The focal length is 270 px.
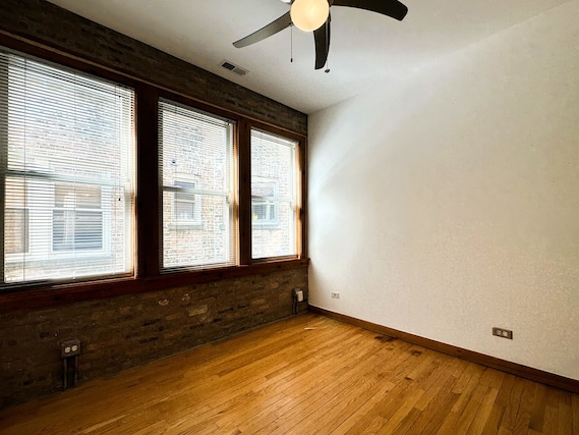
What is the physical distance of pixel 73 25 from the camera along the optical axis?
7.58 feet

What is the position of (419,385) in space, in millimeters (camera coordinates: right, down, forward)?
(1119, 1457, 2333)

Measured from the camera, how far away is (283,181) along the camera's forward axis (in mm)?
4202

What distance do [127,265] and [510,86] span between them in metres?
4.01

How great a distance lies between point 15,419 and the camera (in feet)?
5.87

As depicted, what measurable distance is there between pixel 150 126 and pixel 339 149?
2485 millimetres

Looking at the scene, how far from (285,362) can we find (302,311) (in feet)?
5.13

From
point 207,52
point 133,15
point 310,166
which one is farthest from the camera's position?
point 310,166

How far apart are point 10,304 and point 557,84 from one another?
4.70m

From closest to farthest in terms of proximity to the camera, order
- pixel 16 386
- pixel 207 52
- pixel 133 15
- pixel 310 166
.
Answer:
pixel 16 386
pixel 133 15
pixel 207 52
pixel 310 166

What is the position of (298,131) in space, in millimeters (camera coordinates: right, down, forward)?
(129, -1335, 4328)

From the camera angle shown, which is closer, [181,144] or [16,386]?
[16,386]

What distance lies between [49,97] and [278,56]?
2.14 metres

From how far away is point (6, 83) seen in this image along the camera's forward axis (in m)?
2.03

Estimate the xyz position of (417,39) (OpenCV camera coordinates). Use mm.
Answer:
(1235, -1722, 2751)

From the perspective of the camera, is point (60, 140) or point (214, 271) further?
point (214, 271)

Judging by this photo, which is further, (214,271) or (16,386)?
(214,271)

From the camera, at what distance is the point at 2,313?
1899 millimetres

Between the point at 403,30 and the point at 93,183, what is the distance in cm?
317

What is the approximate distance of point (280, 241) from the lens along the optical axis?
4111 millimetres

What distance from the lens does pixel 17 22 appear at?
6.75ft

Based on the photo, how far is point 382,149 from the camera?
11.6ft

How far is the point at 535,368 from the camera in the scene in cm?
243
